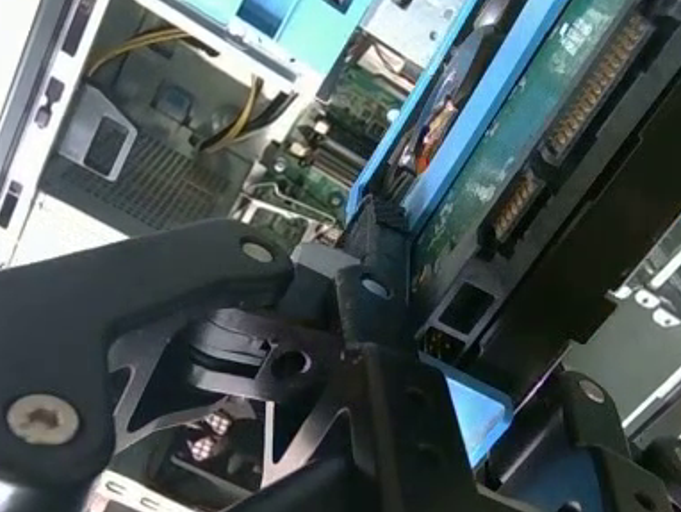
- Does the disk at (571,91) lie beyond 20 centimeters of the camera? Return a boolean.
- false
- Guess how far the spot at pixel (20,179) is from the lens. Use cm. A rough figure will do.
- About 33 centimeters.
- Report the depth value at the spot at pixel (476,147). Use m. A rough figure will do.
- Estimated at 0.14 meters.
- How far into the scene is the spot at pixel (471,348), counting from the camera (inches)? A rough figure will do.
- 5 inches, roughly.
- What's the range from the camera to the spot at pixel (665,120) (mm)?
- Somewhere near 103 millimeters.
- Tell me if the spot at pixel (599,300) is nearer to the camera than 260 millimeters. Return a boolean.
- true
